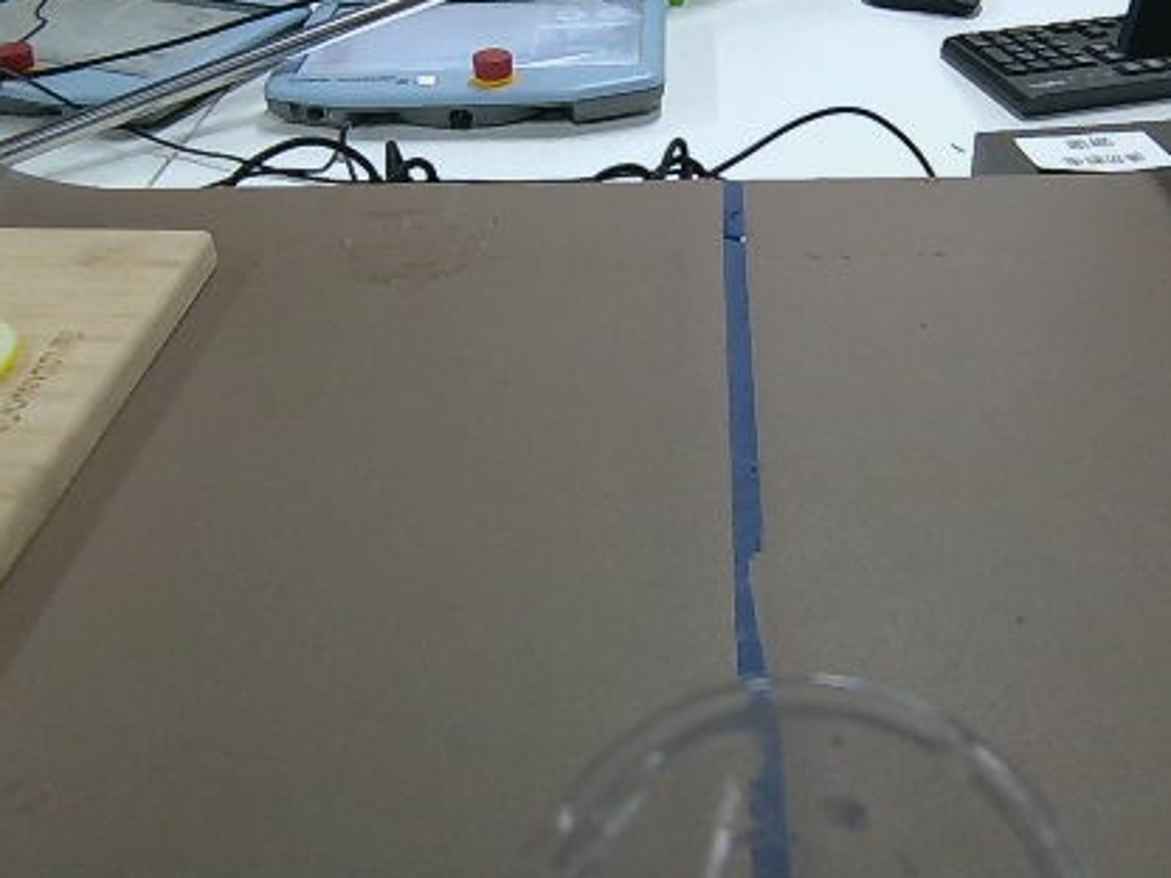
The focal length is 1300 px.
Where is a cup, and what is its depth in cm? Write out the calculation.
Location: (786, 823)
Endpoints: (547, 825), (1056, 825)
Apparent size = 1056 - 547 = 509 px
True size ≈ 12.9 cm
Distance = focal length · true size / apparent size = 1300 · 12.9 / 509 = 32.9 cm
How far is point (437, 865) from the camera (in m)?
0.324
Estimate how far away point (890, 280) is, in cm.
56.3
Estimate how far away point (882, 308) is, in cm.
54.3
